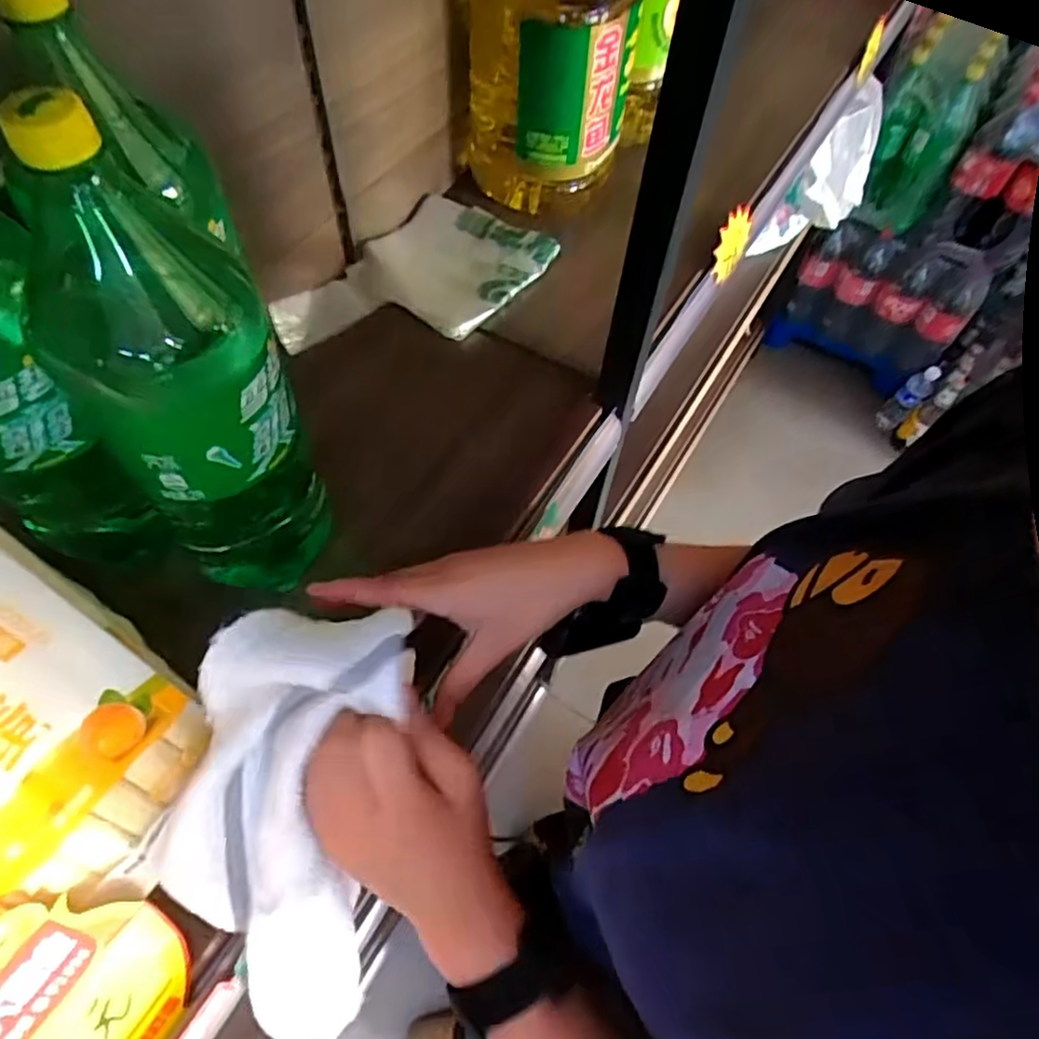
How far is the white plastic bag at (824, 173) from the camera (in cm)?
124.7
